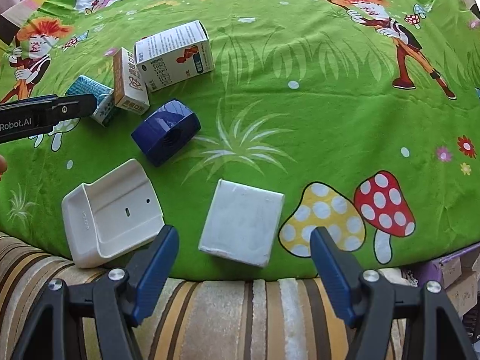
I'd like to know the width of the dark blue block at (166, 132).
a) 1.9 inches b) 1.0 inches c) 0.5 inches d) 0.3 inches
a
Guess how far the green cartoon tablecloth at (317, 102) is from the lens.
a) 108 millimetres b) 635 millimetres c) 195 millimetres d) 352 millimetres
c
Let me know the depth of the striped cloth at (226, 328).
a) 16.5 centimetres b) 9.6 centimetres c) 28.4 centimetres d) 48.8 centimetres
b
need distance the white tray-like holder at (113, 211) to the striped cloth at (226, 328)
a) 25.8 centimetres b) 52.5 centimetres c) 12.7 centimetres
c
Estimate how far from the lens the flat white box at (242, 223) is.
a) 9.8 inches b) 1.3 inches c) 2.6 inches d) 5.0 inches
d
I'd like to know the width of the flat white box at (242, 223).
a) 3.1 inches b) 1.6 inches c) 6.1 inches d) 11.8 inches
b
